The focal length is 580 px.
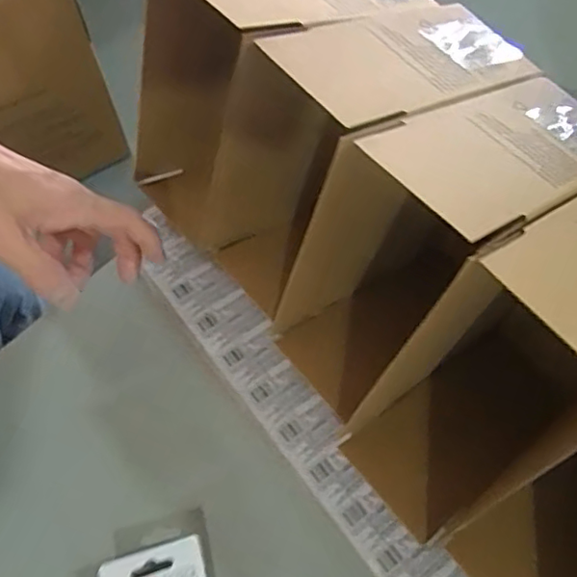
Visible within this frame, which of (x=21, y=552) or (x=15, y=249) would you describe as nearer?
(x=15, y=249)

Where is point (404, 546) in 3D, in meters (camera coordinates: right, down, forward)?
(0.082, 0.181, 0.395)

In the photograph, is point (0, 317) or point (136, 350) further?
point (0, 317)

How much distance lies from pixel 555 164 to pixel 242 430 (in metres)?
0.312

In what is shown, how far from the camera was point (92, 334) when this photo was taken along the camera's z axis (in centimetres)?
52.4

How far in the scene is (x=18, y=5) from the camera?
122.9cm

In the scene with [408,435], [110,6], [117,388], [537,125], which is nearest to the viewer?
[537,125]

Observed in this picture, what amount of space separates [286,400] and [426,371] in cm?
11.0

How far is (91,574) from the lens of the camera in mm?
445

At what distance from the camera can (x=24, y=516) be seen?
1.530 ft

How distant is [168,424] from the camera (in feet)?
1.608

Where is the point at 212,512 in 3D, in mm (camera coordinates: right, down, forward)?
(-56, 174, 454)

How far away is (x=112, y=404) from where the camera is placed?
19.44 inches

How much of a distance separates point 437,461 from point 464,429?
0.036 metres

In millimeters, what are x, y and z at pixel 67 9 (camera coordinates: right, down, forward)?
(-433, -559, 1240)

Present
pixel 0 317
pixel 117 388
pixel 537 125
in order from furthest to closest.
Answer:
1. pixel 0 317
2. pixel 117 388
3. pixel 537 125

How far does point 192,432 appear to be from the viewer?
0.486 metres

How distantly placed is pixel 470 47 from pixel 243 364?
11.53 inches

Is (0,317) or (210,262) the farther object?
(0,317)

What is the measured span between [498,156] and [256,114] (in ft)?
0.544

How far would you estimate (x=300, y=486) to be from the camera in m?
0.453

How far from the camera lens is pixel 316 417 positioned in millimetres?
443

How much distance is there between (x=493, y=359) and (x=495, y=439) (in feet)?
0.248
